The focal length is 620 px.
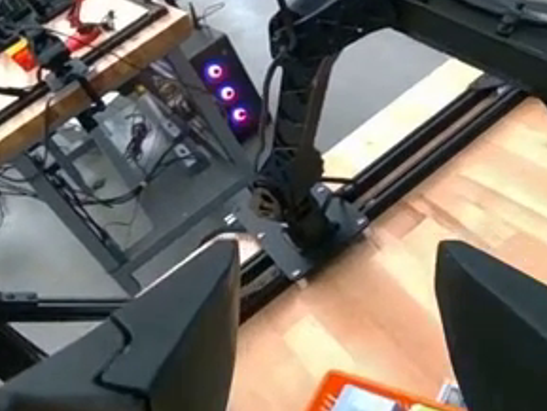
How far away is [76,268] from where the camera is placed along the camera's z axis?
256.8 cm

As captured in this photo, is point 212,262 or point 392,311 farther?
point 392,311

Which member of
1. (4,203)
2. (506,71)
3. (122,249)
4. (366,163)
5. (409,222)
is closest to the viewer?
(506,71)

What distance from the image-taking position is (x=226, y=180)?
2.310m

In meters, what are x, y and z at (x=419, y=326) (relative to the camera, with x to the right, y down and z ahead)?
(0.157, 0.129, 0.667)

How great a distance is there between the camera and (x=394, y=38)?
3.020 m

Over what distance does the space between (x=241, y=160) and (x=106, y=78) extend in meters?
0.622

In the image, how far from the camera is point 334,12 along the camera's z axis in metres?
0.494

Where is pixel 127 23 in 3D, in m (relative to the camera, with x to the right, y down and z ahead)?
(-0.492, -0.616, 2.054)

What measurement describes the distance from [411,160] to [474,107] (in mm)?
124

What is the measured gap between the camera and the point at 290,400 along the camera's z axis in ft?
2.220

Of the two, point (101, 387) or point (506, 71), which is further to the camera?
point (506, 71)

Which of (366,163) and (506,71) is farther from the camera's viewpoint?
(366,163)

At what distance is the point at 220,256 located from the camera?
0.099 metres

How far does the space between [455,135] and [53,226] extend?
245.7cm

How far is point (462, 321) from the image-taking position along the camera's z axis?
95mm

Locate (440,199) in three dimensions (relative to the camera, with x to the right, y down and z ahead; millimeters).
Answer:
(215, -8, 791)

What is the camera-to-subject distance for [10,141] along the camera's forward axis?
1815mm

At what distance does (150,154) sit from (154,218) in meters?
0.533

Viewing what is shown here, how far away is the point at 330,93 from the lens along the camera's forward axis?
115.11 inches

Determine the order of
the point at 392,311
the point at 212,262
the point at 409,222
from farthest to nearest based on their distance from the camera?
the point at 409,222
the point at 392,311
the point at 212,262

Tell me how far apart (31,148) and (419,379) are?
61.07 inches

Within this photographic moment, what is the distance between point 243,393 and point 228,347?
647 mm
